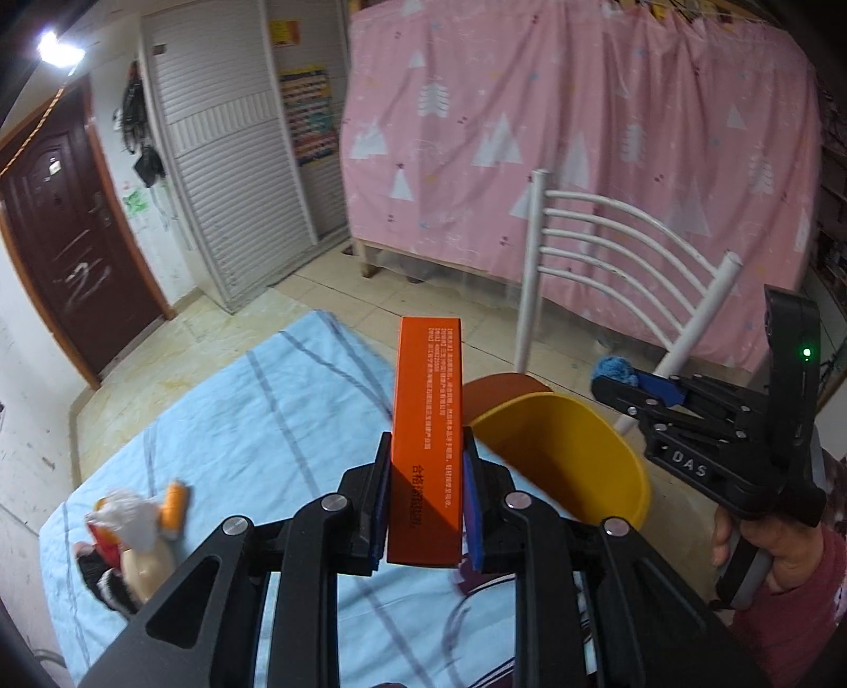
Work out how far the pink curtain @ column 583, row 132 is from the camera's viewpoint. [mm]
792 millimeters
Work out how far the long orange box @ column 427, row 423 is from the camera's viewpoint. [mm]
107 millimeters
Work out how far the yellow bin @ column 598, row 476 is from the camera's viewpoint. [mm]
394 millimeters
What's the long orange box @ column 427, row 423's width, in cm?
2.3 centimeters
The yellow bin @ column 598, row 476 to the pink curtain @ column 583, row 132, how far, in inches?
41.2 inches
